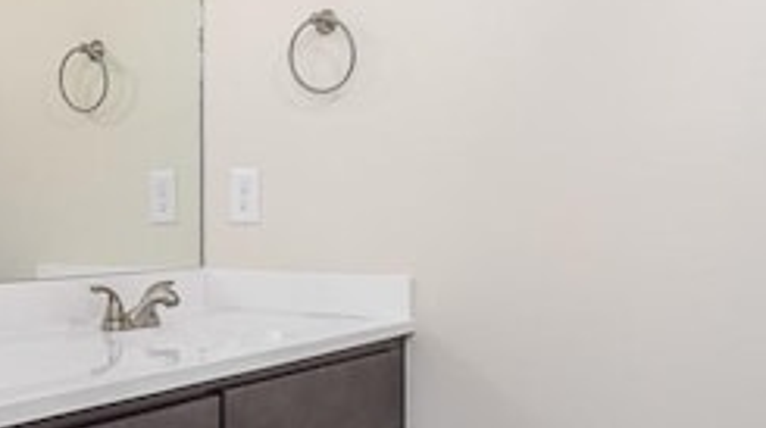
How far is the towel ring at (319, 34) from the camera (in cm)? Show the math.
Edge pixels: (323, 8), (323, 96)
Physical size ≈ 19.0 cm
Size in the image = 96 − 8 = 88 px
Focal length ≈ 940 px
Depth = focal length × physical size ÷ size in the image = 940 × 19.0 ÷ 88 = 203.0 cm
